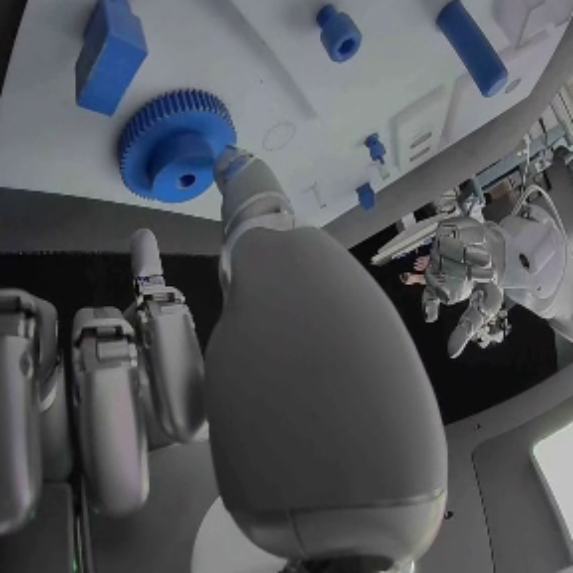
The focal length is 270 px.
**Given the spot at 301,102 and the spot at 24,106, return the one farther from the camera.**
the spot at 301,102

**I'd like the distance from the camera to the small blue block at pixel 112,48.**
4.5 cm

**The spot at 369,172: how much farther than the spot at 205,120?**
18.1 cm

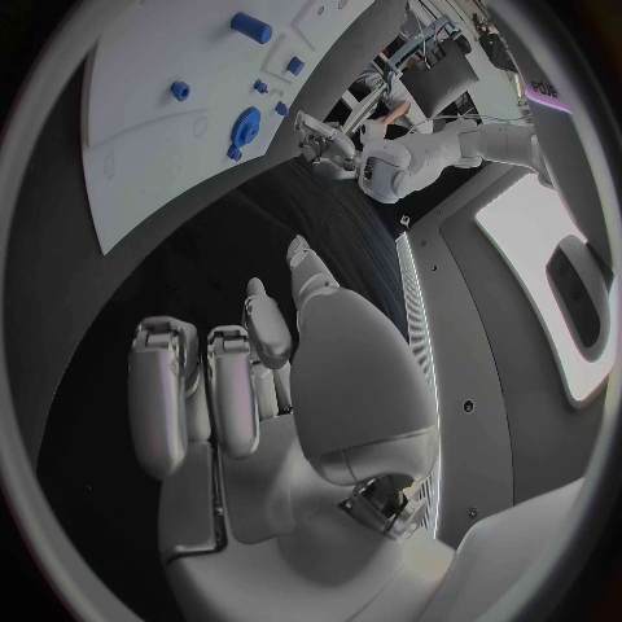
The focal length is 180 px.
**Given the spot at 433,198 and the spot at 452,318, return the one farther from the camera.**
the spot at 433,198

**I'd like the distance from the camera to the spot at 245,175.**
37.8 cm

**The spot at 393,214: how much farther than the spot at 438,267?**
83.2 cm

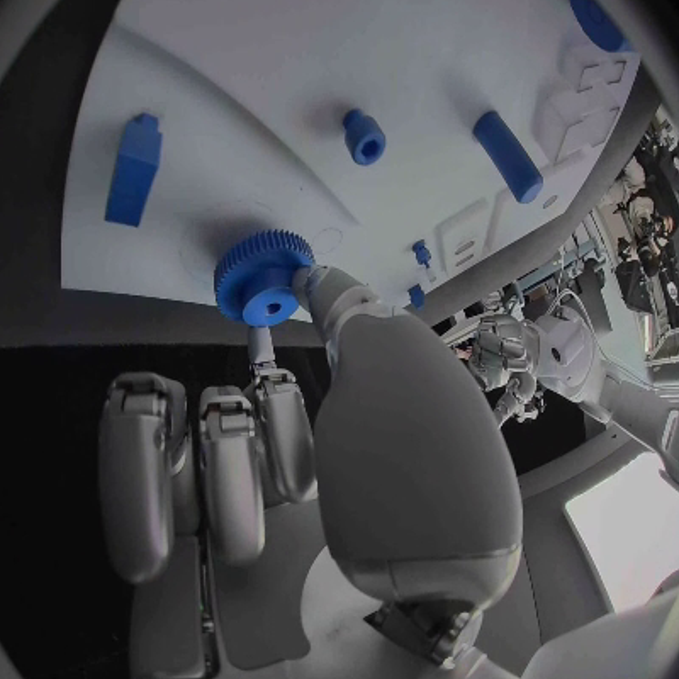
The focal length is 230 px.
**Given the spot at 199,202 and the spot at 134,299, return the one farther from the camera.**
the spot at 134,299

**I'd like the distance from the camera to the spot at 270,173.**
9.0 cm

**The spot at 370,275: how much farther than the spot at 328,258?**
5.6 cm

